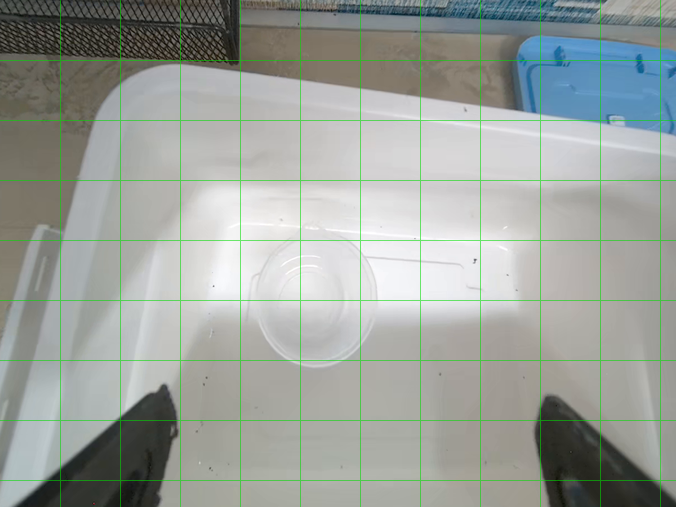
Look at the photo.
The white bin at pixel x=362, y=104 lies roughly 5 inches from the fingertips.
